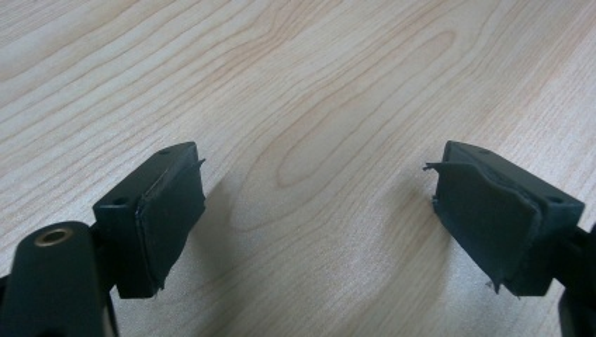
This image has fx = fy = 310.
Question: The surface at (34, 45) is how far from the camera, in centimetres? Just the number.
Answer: 13

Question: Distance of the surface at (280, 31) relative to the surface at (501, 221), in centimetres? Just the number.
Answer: 11

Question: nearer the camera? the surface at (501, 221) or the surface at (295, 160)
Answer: surface at (501, 221)

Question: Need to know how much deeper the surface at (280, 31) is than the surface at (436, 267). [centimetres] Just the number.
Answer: 4

